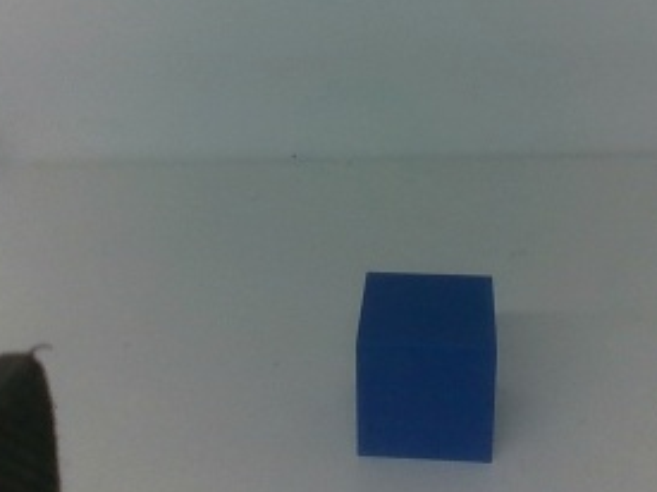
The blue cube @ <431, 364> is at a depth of 384 mm.
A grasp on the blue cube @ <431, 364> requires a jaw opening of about 49 mm.
